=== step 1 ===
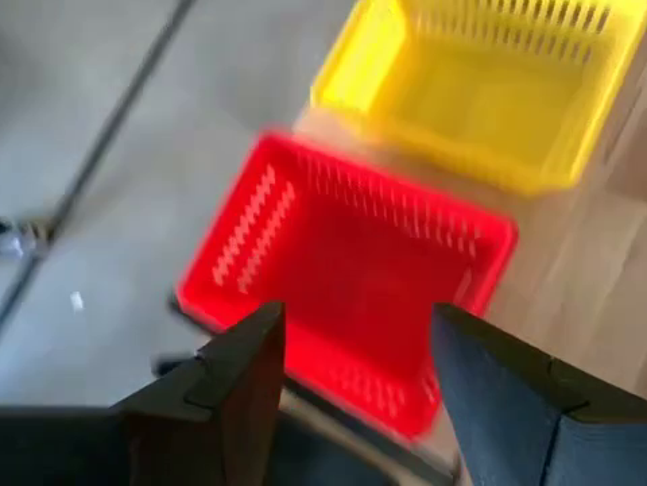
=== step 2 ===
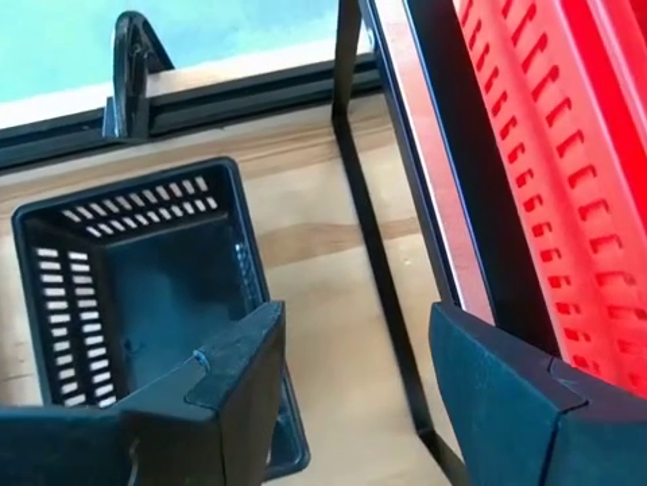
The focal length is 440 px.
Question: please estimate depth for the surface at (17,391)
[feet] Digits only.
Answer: 0.8

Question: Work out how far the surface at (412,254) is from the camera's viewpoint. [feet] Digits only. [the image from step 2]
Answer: 0.9

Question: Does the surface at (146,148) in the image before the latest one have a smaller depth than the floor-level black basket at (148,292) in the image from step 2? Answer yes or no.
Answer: no

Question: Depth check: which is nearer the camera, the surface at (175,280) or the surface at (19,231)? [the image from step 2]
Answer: surface at (19,231)

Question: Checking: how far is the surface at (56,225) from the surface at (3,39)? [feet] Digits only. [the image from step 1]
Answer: 3.4

